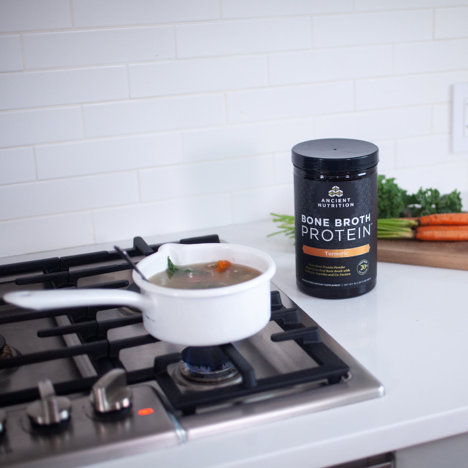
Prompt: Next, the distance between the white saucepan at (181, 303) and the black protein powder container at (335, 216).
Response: Estimated: 9.8 inches.

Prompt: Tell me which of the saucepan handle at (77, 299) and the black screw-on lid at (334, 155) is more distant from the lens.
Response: Probably the black screw-on lid.

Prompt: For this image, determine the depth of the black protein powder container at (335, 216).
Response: About 38.1 inches.

